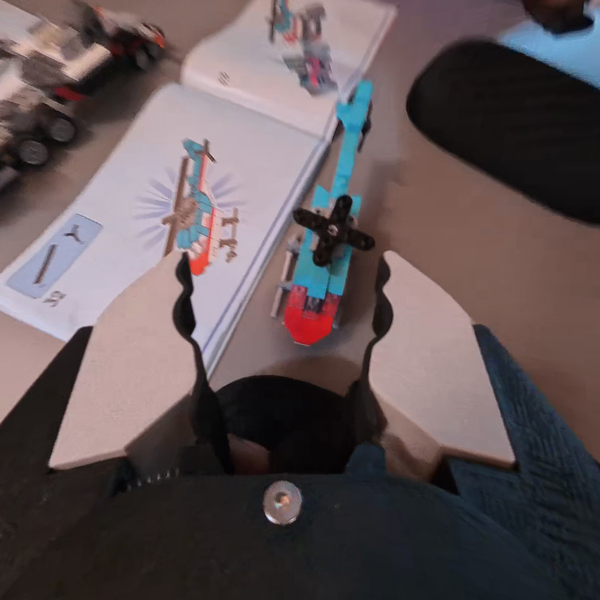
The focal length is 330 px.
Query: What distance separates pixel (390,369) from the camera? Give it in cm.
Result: 7.8 centimeters
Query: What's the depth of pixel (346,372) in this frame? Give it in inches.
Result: 7.2 inches
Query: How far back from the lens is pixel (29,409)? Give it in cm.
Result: 6.6 centimeters
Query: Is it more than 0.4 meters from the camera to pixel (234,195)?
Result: no
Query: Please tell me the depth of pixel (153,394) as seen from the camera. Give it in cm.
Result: 7.0 centimeters
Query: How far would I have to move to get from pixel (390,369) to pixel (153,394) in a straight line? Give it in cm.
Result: 5.3 centimeters
